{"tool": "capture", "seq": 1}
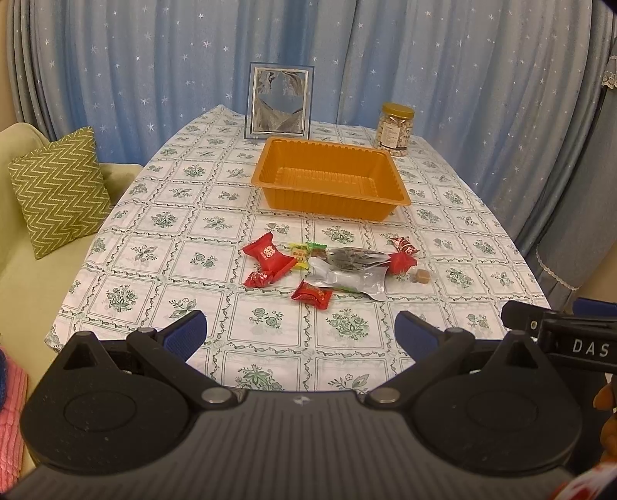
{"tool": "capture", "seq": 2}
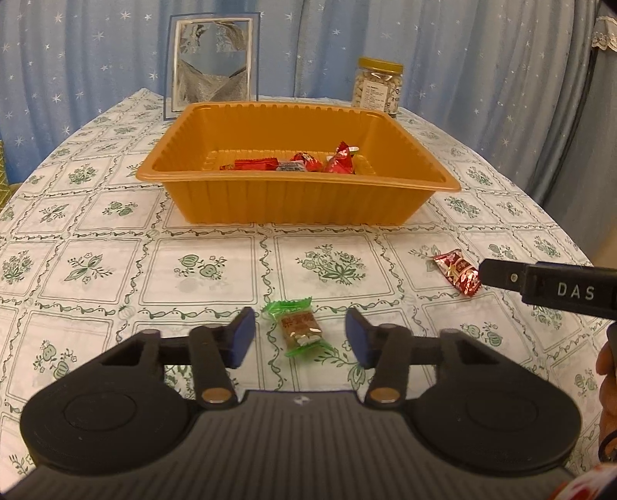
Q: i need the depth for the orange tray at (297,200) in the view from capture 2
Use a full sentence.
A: Relative to the camera, the orange tray at (297,200) in the view from capture 2 sits at a depth of 23.1 cm.
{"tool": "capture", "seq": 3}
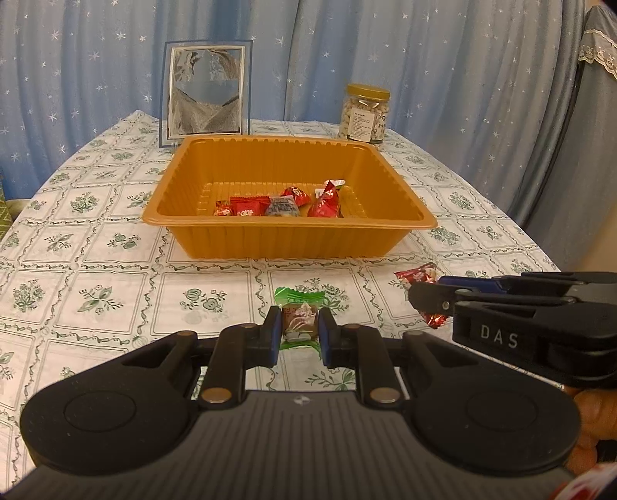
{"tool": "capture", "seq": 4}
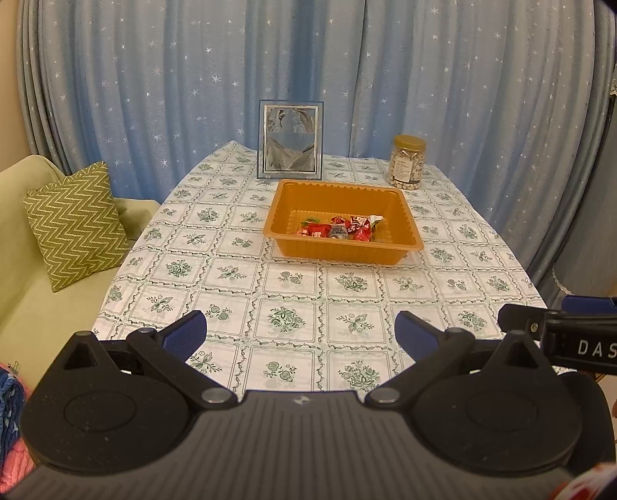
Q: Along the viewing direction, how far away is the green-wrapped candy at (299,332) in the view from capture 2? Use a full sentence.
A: The camera sees the green-wrapped candy at (299,332) in the view from capture 2 at a depth of 16.2 cm.
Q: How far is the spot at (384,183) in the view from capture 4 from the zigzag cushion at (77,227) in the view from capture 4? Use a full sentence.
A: The vector from the spot at (384,183) in the view from capture 4 to the zigzag cushion at (77,227) in the view from capture 4 has a length of 105.2 cm.
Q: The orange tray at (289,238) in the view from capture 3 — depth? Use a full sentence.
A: The picture puts the orange tray at (289,238) in the view from capture 3 at a depth of 26.1 cm.
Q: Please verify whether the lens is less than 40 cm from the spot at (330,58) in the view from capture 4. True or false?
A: false
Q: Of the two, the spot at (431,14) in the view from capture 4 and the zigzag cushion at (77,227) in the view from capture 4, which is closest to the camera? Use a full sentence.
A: Between the spot at (431,14) in the view from capture 4 and the zigzag cushion at (77,227) in the view from capture 4, the lens is nearest to the spot at (431,14) in the view from capture 4.
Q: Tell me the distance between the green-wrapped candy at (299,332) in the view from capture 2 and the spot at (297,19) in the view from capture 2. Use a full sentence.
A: Going straight from the green-wrapped candy at (299,332) in the view from capture 2 to the spot at (297,19) in the view from capture 2 covers 75.5 cm.
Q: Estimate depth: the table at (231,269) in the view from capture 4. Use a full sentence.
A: The distance from the camera to the table at (231,269) in the view from capture 4 comes out to 49.0 cm.
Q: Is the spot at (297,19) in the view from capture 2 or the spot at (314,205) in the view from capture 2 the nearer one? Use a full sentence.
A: In the comparison between the spot at (297,19) in the view from capture 2 and the spot at (314,205) in the view from capture 2, the closer to the camera is the spot at (314,205) in the view from capture 2.
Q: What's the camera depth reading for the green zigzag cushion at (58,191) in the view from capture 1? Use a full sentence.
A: Along the camera's viewing axis, the green zigzag cushion at (58,191) in the view from capture 1 is 73.2 cm out.
